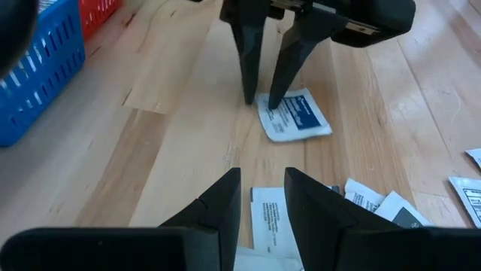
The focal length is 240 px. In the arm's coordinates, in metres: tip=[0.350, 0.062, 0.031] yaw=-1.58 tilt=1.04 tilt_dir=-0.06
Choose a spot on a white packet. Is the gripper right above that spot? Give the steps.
White packet: pixel (293, 123)
Spot straight below the gripper: (253, 216)
Error right in the picture ≈ 0.033 m
Error up in the picture ≈ 0.076 m
Picture right, in the arm's axes = (cos(yaw), sin(yaw)) = (cos(-1.58), sin(-1.58)) = (-0.009, -1.000)
Picture up, in the arm's axes = (-sin(yaw), cos(yaw)) = (1.000, -0.009)
Move = error right × picture right + error up × picture up = 0.033 × (-0.009, -1.000) + 0.076 × (1.000, -0.009) = (0.076, -0.034) m
Goal = tip + move = (0.350, 0.062) + (0.076, -0.034) = (0.426, 0.028) m
Distance to move = √(0.076² + (-0.034)²) = 0.083 m
Lined up (within 0.02 m)? 0.083 ≥ 0.02, so no
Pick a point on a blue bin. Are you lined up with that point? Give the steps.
Blue bin: pixel (39, 77)
Spot straight below the gripper: (253, 216)
Error right in the picture ≈ -0.138 m
Error up in the picture ≈ 0.071 m
Picture right, in the arm's axes = (cos(yaw), sin(yaw)) = (cos(-1.58), sin(-1.58)) = (-0.009, -1.000)
Picture up, in the arm's axes = (-sin(yaw), cos(yaw)) = (1.000, -0.009)
Move = error right × picture right + error up × picture up = -0.138 × (-0.009, -1.000) + 0.071 × (1.000, -0.009) = (0.072, 0.137) m
Goal = tip + move = (0.350, 0.062) + (0.072, 0.137) = (0.422, 0.199) m
Distance to move = √(0.072² + 0.137²) = 0.155 m
Lined up (within 0.02 m)? 0.155 ≥ 0.02, so no
